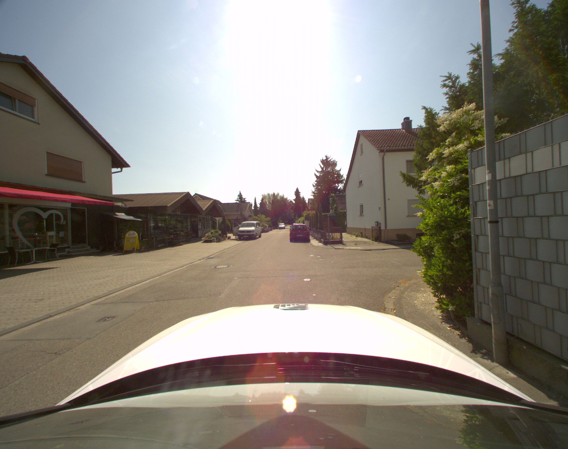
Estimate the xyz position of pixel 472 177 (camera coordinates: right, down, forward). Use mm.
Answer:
(2257, -548, 2602)

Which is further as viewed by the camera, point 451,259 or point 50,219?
point 50,219

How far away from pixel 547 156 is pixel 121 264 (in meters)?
12.8

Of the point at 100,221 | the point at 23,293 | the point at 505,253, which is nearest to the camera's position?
the point at 505,253

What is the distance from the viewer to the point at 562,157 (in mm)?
1755

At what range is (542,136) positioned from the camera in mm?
1880

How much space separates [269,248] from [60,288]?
9.12m

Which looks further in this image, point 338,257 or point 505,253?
point 338,257

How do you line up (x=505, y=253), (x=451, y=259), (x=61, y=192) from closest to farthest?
(x=505, y=253)
(x=451, y=259)
(x=61, y=192)

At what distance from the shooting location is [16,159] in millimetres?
10110

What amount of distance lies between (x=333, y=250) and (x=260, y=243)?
7.92 m

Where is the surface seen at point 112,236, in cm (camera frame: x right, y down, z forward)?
(-1251, 93, 1516)

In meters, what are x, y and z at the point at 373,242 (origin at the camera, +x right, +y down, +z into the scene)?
(5.92, 1.30, 14.72)

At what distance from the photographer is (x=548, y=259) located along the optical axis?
1.87m

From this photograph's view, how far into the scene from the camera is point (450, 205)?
3.30m

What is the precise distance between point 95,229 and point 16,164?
498 cm

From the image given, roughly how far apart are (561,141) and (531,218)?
0.67m

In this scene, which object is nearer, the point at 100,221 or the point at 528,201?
the point at 528,201

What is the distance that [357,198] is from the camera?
801 inches

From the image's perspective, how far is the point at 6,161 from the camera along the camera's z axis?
9738 millimetres

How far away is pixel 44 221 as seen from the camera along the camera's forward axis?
15112 millimetres

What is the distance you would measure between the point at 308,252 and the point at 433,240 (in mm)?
8089

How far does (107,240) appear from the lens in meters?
14.7
